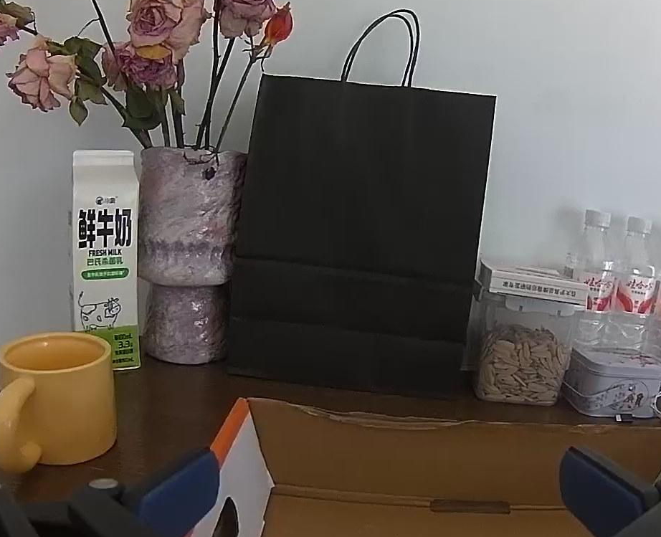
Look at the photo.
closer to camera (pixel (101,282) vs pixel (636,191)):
pixel (101,282)
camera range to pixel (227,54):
0.494 m
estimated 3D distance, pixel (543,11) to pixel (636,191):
0.261 m
